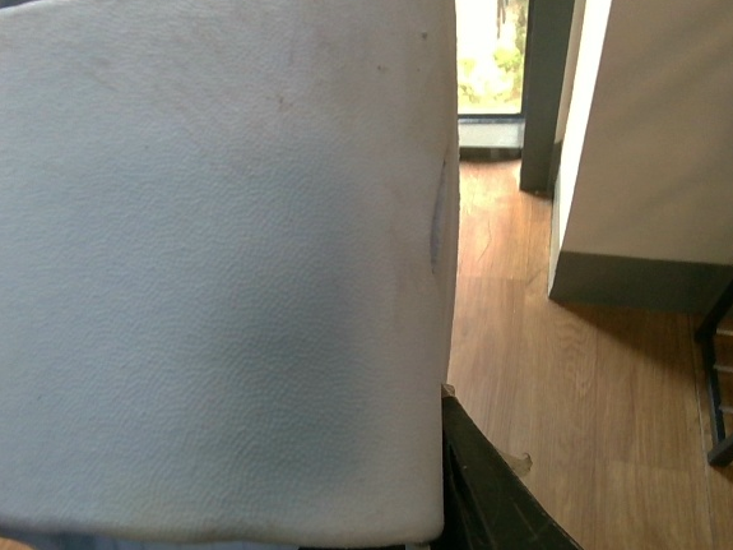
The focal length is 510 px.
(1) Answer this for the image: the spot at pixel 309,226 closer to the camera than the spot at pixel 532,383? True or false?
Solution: true
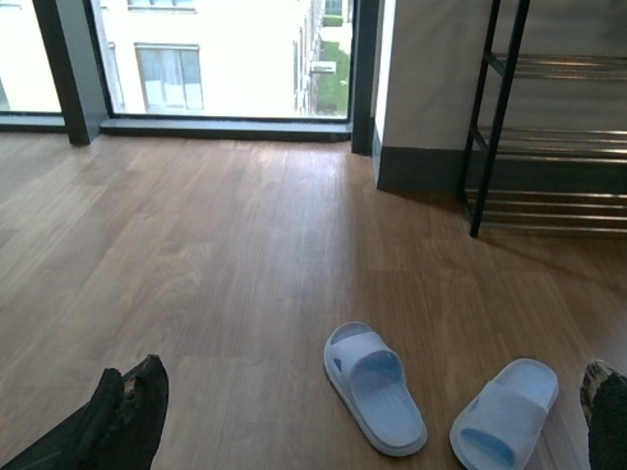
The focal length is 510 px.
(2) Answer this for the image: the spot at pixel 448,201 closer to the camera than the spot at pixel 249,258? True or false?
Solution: false
